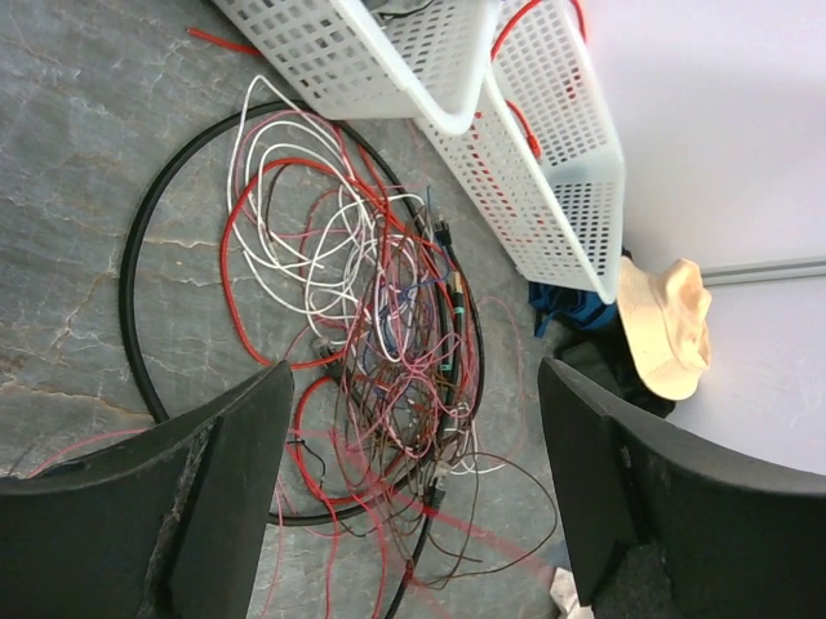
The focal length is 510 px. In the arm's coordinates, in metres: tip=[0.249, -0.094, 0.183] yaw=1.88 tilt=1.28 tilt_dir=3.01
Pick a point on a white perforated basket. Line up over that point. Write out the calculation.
White perforated basket: pixel (434, 58)
Spot straight below the gripper: (126, 385)
Gap right in the picture ≈ 0.151 m
Gap up in the picture ≈ 0.234 m
Picture right, in the arm's axes = (cos(yaw), sin(yaw)) = (cos(1.88), sin(1.88)) = (-0.304, 0.953)
Picture up, in the arm's axes = (-sin(yaw), cos(yaw)) = (-0.953, -0.304)
Move = gap right × picture right + gap up × picture up = 0.151 × (-0.304, 0.953) + 0.234 × (-0.953, -0.304) = (-0.269, 0.073) m
New position = tip + move = (0.249, -0.094) + (-0.269, 0.073) = (-0.020, -0.021) m
Length of the move = √((-0.269)² + 0.073²) = 0.279 m
Lined up to begin with (within 0.02 m)? 0.279 ≥ 0.02, so no
